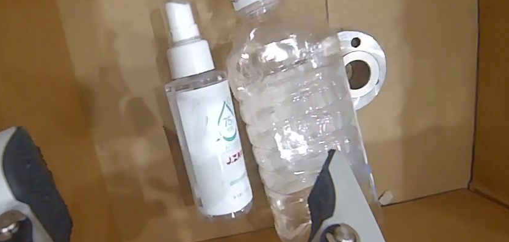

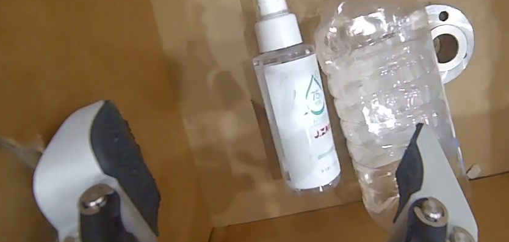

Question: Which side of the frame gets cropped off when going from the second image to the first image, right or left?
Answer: left

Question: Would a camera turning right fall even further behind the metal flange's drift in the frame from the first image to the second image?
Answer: no

